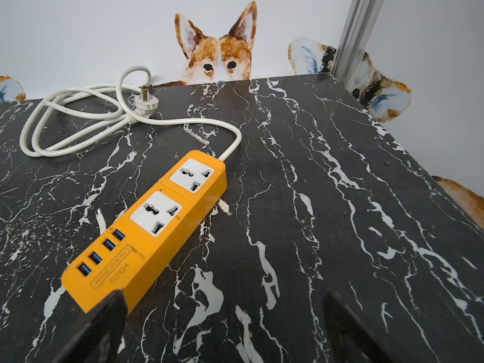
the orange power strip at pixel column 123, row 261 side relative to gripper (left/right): left
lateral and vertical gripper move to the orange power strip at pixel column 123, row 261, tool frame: 0.077 m left / 0.029 m down
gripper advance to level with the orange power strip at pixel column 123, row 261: 0.049 m
